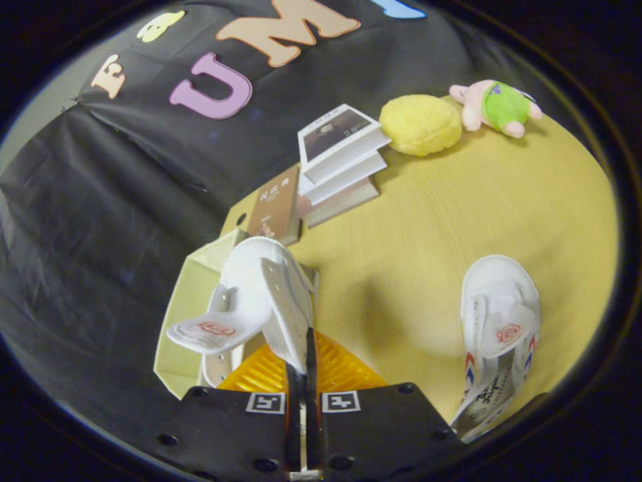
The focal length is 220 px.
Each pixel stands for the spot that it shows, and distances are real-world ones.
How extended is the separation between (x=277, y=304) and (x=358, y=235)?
0.26 meters

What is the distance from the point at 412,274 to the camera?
0.27 m

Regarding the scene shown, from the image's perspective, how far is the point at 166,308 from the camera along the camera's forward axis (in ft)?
2.26

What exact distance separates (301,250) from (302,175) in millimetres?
185

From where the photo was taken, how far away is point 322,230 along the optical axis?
0.42 m

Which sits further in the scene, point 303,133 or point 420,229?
point 303,133

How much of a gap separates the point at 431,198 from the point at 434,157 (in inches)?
4.79

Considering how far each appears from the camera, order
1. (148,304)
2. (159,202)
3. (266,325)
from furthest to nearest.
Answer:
(159,202) → (148,304) → (266,325)

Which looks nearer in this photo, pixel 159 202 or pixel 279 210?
pixel 279 210

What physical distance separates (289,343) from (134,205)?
3.456 ft

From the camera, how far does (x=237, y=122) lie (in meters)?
0.73

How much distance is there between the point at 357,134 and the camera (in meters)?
0.34

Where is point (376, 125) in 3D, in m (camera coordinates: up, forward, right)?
(0.224, 0.316, 0.098)

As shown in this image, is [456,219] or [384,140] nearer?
[456,219]

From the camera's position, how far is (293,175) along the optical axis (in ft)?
1.87

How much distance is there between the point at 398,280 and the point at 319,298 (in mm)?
127

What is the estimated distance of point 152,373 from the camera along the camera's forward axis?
1.639 feet

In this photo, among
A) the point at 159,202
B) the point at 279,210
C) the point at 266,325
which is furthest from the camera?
the point at 159,202

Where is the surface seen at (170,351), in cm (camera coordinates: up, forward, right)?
(-21.2, 25.7, -24.9)

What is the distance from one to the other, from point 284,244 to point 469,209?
1.160 ft

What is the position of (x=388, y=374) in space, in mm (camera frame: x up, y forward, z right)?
(-176, 203, 83)

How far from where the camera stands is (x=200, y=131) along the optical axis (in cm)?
75.3

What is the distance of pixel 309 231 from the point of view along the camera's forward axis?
1.449ft
